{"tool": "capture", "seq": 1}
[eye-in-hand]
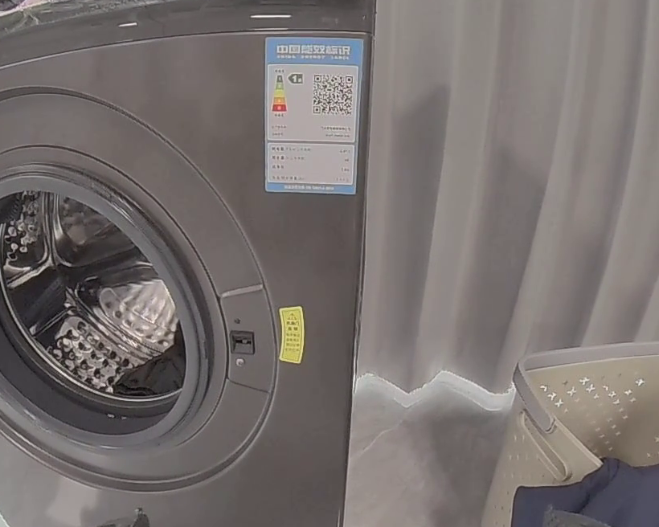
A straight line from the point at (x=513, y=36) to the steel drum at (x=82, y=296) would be one hundred one centimetres long.
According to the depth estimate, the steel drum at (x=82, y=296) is seventy-two centimetres from the camera.
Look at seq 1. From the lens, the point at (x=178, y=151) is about thirty-one centimetres away.
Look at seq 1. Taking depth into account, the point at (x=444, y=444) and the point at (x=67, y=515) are seventy-five centimetres apart.
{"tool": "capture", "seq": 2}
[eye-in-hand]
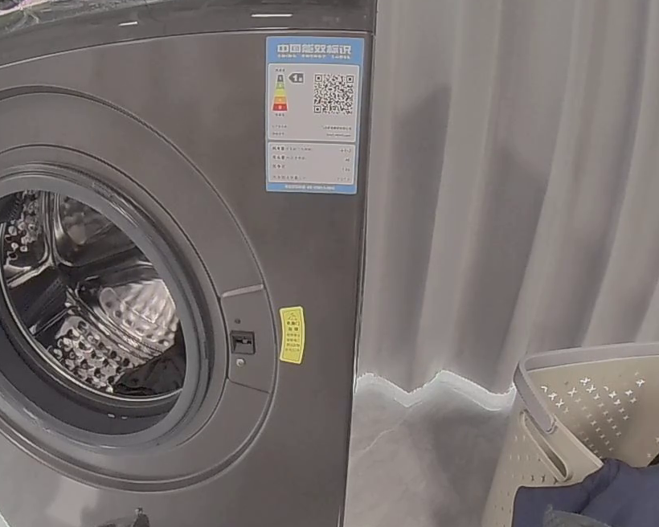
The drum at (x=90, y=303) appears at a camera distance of seventy-two centimetres.
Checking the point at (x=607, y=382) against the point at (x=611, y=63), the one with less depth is the point at (x=607, y=382).
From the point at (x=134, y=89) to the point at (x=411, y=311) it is seventy-eight centimetres.
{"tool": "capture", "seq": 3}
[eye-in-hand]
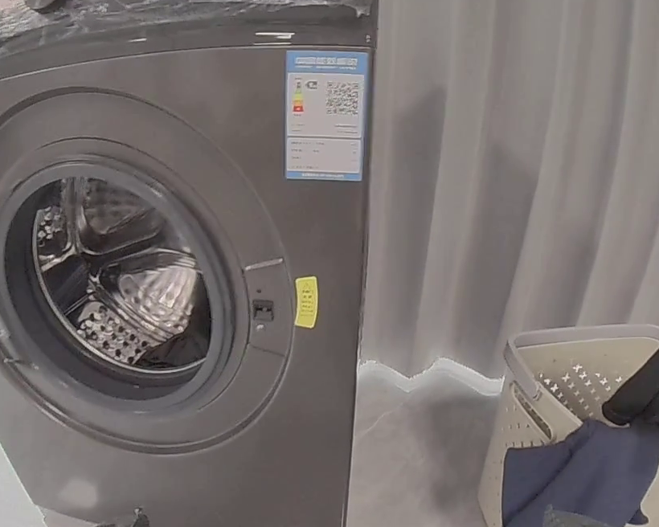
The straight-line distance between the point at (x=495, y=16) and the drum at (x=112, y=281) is one hundred centimetres.
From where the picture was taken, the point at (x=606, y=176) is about eighty-five centimetres away.
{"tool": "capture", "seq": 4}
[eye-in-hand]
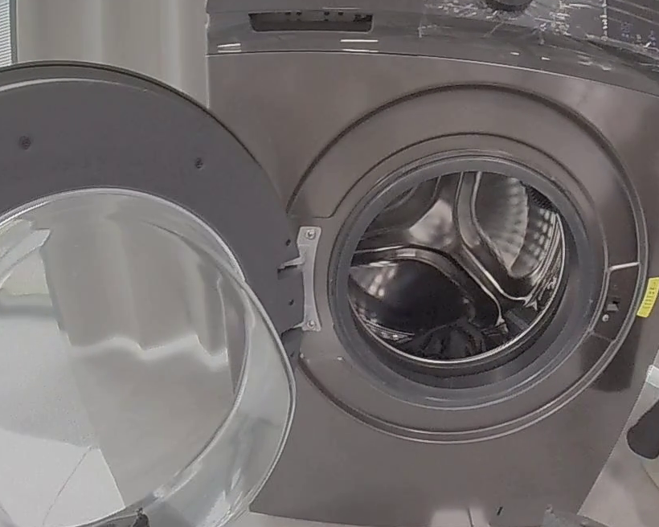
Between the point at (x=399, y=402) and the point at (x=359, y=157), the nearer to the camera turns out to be the point at (x=359, y=157).
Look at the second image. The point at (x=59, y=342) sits sixty-four centimetres from the camera.
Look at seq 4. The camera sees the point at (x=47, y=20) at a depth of eighty-three centimetres.
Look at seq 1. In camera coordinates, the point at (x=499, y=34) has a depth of seventy-nine centimetres.
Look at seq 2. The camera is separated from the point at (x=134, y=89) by twenty-nine centimetres.
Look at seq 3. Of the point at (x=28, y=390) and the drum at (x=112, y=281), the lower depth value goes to the point at (x=28, y=390).
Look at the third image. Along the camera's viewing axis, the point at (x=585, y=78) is eighty-two centimetres out.
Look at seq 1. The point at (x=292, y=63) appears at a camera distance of twenty-eight centimetres.
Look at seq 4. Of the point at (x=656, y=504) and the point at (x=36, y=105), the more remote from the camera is the point at (x=656, y=504).
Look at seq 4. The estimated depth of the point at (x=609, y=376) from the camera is forty-nine centimetres.
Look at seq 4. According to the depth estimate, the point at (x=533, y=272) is seventy-five centimetres from the camera.
